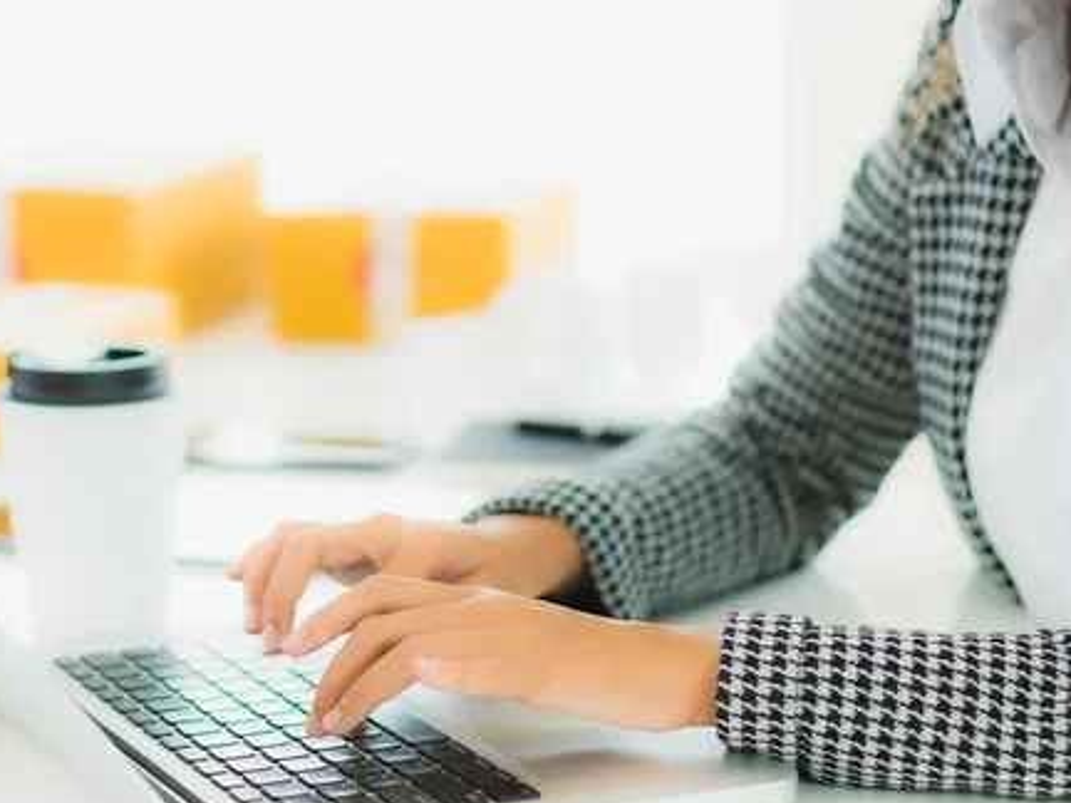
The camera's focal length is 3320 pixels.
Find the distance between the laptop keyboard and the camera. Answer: 1.28 meters
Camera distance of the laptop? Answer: 1.32 meters
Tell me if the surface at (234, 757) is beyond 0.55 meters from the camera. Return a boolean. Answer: true
